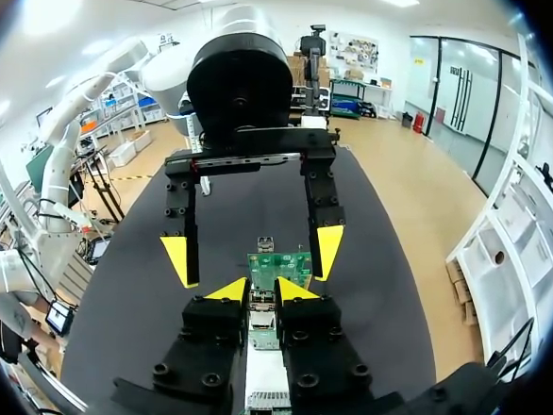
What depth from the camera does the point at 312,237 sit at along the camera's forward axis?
13.5 centimetres

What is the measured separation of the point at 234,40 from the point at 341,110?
370.9 centimetres

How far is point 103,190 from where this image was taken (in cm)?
113.2

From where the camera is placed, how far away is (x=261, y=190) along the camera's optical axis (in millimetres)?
502

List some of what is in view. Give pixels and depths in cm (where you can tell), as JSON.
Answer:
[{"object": "module", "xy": [260, 320]}, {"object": "card", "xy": [279, 269], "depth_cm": 20.6}]

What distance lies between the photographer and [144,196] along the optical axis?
490 mm

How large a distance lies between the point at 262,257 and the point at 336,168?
469 mm

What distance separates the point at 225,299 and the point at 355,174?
557 mm

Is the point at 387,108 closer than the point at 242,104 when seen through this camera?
No

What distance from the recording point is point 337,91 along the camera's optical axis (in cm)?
319.6

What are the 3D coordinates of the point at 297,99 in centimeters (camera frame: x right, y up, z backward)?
(36.4, 178.7, -294.4)

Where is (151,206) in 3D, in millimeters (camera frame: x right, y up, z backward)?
(-335, 4, -460)

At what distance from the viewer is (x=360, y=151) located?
7.443ft

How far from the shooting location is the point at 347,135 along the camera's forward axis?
2.637 m

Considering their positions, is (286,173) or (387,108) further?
(387,108)

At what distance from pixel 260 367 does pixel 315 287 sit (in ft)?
0.519

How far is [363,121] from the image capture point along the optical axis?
3210mm

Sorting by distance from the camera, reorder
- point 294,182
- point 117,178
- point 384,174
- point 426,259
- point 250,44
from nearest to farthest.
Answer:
point 250,44 < point 294,182 < point 426,259 < point 384,174 < point 117,178
